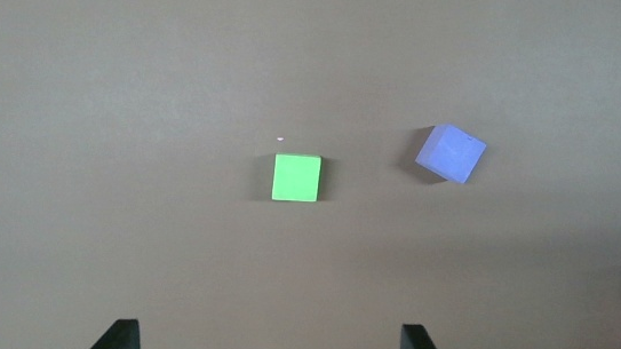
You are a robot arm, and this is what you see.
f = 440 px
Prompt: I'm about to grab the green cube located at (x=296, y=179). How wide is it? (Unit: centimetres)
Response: 5.9cm.

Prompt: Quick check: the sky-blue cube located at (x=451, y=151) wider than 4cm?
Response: Yes.

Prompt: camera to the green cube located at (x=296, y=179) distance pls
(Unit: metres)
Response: 0.589m.

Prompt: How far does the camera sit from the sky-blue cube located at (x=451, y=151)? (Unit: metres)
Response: 0.583m.

